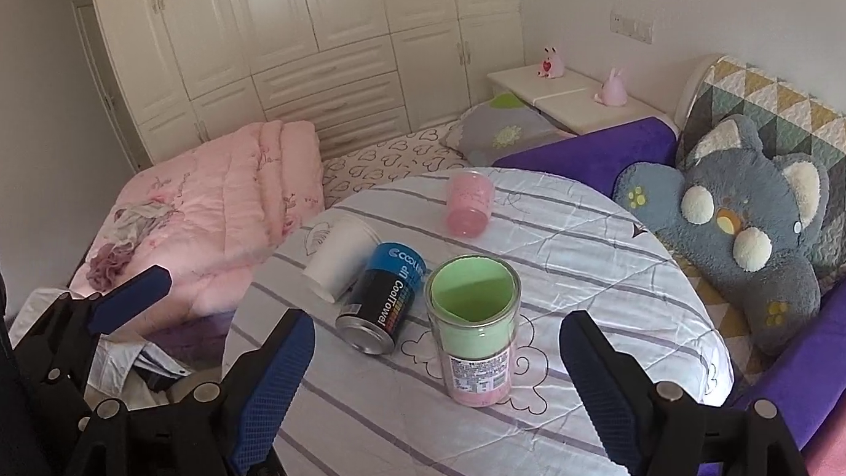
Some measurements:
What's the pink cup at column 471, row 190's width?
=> My estimate is 5.7cm.
